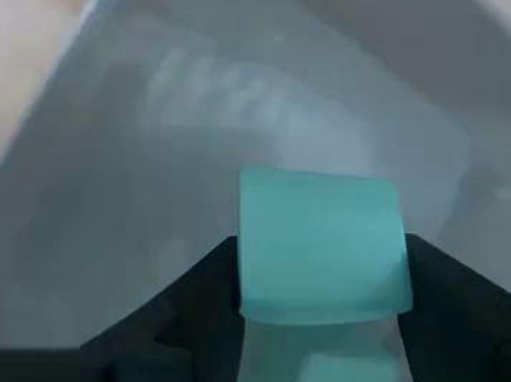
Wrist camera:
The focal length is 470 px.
In the real world, how wide is the light turquoise block at column 322, row 245? (Unit: metres) 0.033 metres
What's the depth to the light turquoise block at column 322, row 245? (Unit: metres) 0.088 metres
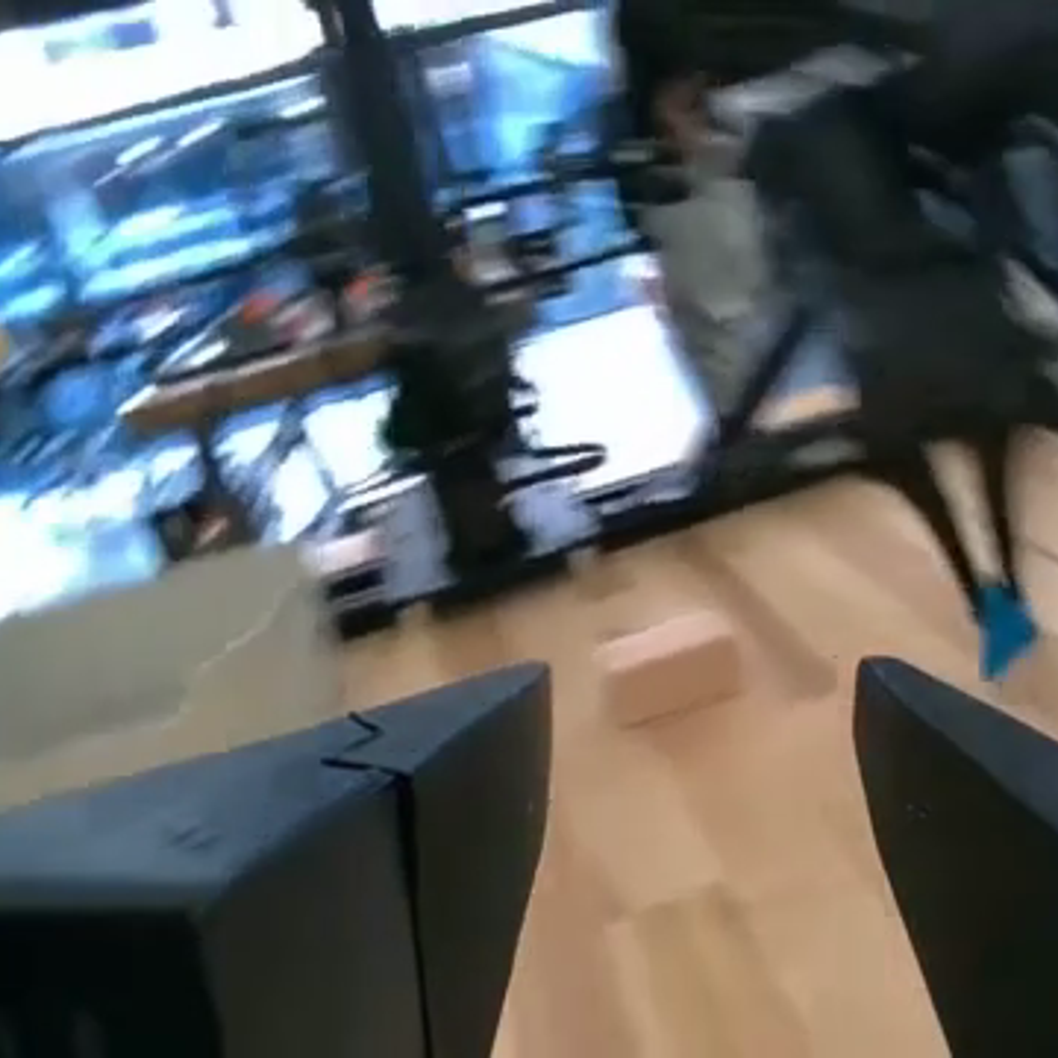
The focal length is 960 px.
In the real world, how wide is the pale wood block at column 671, row 662? (Unit: metres) 0.039 metres
What's the depth to the pale wood block at column 671, row 662? (Unit: metres) 0.417 metres
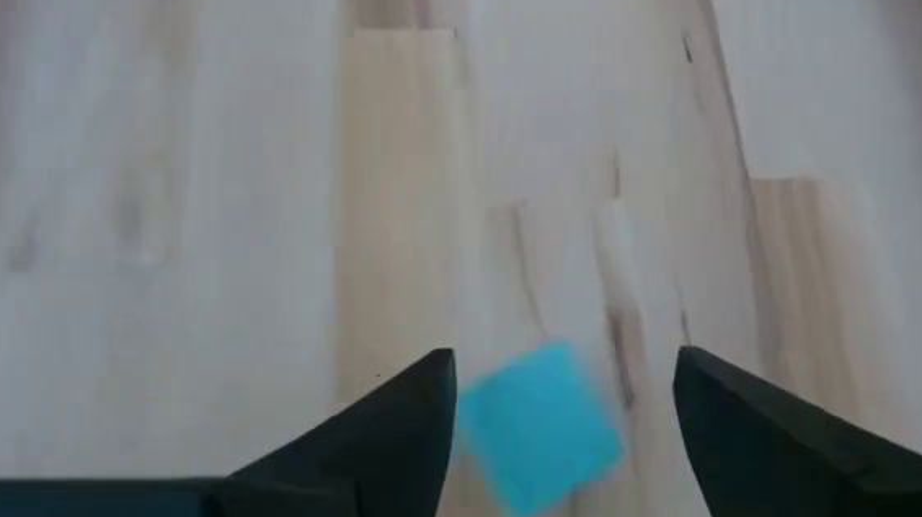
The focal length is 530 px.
In the real world, how wide is the turquoise block at column 540, row 439? (Unit: metres) 0.036 metres
What's the depth to the turquoise block at column 540, row 439? (Unit: metres) 0.140 metres
